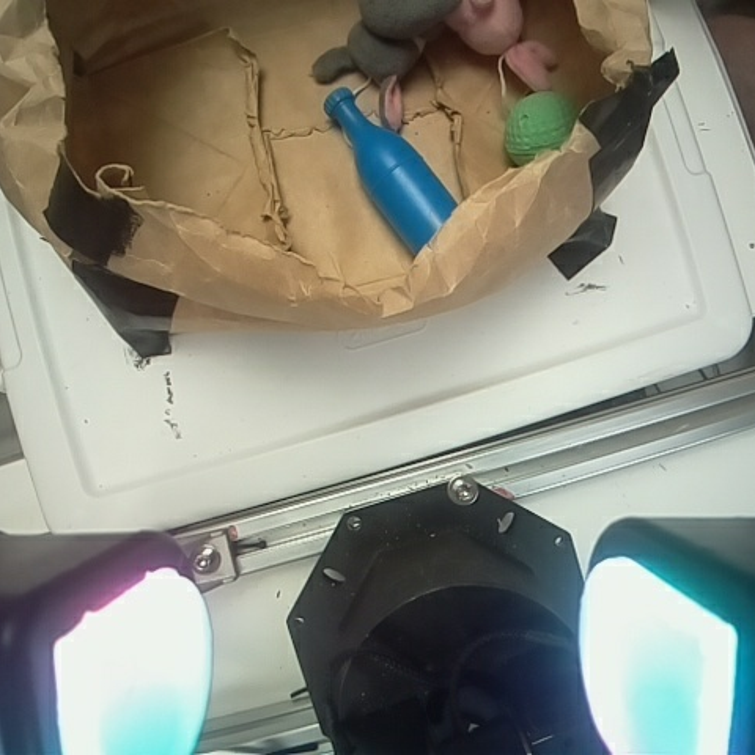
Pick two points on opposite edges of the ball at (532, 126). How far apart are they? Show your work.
Physical span: about 3.9 cm
Opposite edges: (505, 139), (575, 106)
Span in pixels = sqrt((575 - 505)^2 + (139 - 106)^2) = 77 px
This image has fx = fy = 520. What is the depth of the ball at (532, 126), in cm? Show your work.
Depth = focal length * physical span / span in pixels = 520 * 3.9 / 77 = 26.3 cm
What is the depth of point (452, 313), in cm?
29.5
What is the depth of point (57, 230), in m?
0.165
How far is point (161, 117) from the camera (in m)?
0.291
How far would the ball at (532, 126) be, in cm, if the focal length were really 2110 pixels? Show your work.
Depth = focal length * physical span / span in pixels = 2110 * 3.9 / 77 = 106.9 cm
